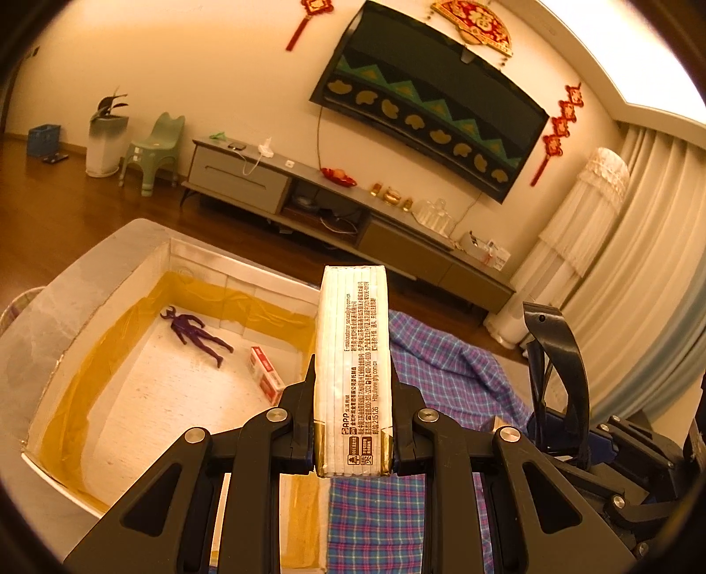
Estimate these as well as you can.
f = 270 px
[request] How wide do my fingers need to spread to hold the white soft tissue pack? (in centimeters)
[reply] About 2.4 cm.
